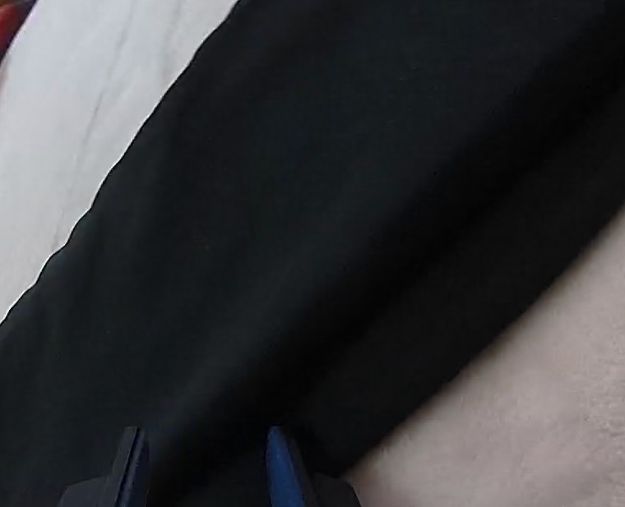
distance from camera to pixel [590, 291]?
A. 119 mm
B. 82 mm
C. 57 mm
B
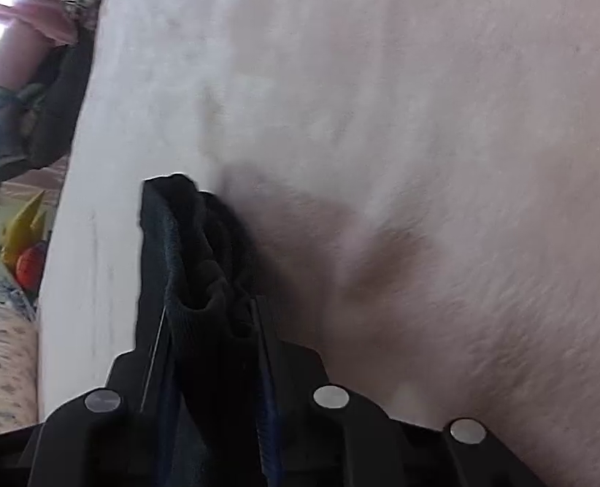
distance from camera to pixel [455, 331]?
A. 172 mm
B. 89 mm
B
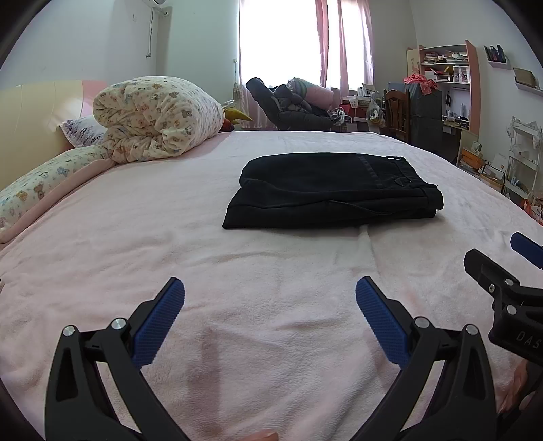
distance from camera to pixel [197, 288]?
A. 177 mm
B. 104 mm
A
